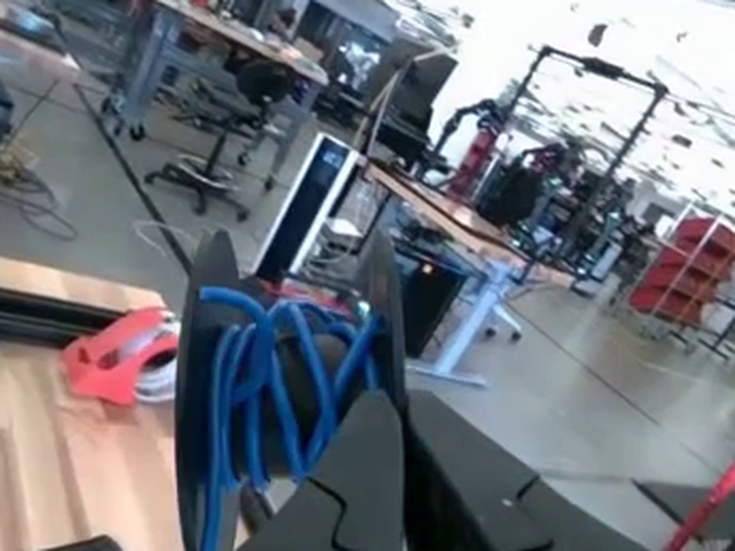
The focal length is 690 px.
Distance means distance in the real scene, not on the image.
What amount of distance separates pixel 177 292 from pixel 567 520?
9.634 ft

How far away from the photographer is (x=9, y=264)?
779 millimetres

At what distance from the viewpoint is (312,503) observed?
2.57 inches

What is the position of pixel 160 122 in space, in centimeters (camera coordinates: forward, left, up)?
(502.9, 153.8, 113.4)

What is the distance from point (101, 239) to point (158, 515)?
2.664 m

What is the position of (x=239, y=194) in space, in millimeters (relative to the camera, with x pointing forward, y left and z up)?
(4578, 865, 540)

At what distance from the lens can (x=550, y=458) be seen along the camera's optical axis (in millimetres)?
3240

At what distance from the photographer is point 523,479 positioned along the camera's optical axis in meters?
0.072

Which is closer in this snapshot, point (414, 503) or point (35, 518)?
point (414, 503)

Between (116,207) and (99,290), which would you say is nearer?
(99,290)

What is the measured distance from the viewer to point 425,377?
340.0cm

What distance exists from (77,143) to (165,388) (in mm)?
3818

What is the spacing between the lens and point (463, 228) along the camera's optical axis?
3.259 metres

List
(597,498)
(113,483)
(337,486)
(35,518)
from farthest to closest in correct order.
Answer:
(597,498), (113,483), (35,518), (337,486)

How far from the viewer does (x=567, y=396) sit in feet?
13.706

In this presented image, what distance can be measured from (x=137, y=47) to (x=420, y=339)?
2771mm

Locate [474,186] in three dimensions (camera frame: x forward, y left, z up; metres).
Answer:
(3.923, -0.593, 0.501)

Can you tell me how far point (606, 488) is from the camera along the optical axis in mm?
3215

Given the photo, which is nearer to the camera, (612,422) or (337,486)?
(337,486)

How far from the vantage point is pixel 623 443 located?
390.9cm

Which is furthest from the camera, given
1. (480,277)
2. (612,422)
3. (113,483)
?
(612,422)

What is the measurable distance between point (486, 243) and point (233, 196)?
197.3cm

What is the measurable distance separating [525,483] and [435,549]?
0.013 m
